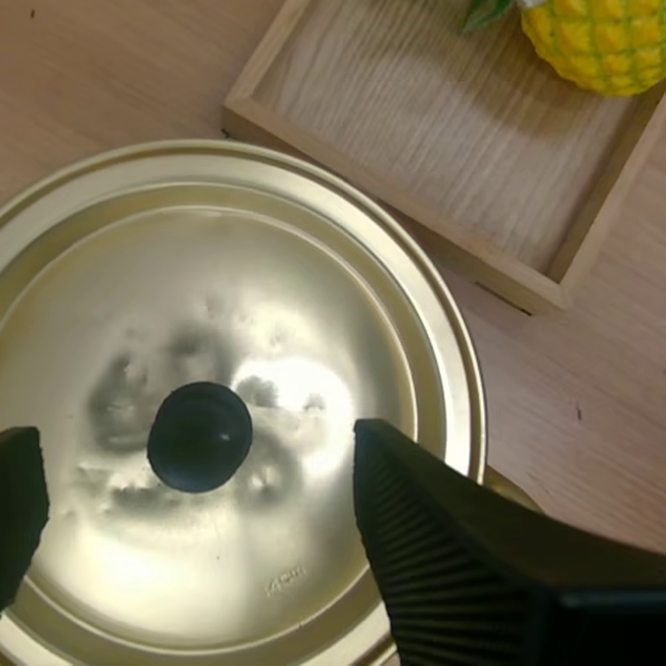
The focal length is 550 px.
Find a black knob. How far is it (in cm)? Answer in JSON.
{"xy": [201, 436], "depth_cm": 14.2}
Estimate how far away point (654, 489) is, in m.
0.240
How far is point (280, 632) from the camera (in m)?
0.160
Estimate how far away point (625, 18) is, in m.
0.190
